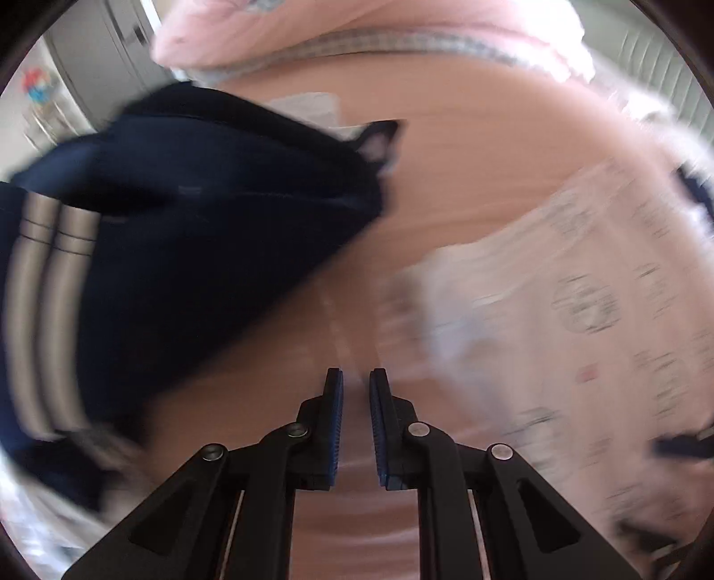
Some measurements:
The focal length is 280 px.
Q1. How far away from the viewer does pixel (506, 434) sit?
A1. 9.2 cm

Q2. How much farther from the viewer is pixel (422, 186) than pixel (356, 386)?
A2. 4.7 cm

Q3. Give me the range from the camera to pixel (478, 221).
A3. 14.0 cm

